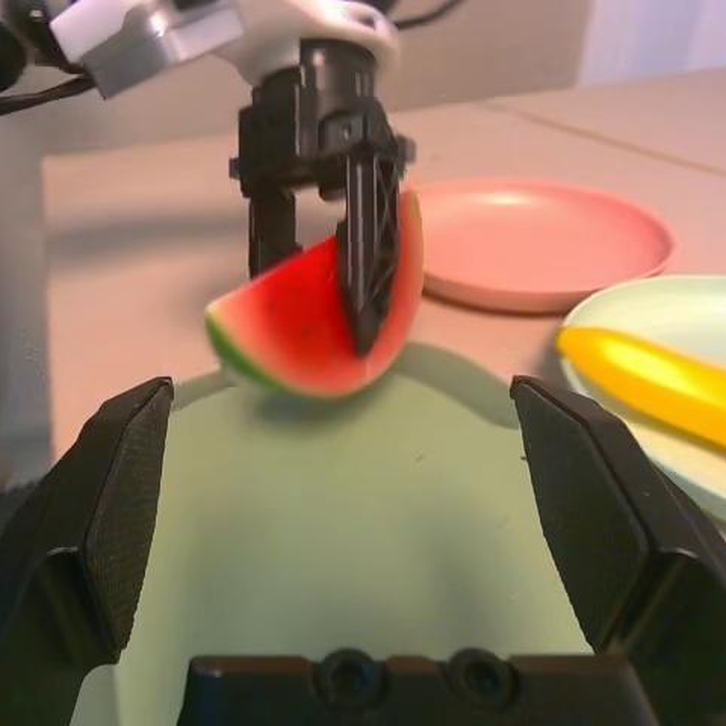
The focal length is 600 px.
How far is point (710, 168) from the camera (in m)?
0.54
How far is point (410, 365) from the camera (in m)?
0.31
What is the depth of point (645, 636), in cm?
8.3
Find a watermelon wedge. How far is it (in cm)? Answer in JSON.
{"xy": [279, 333], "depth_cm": 22.1}
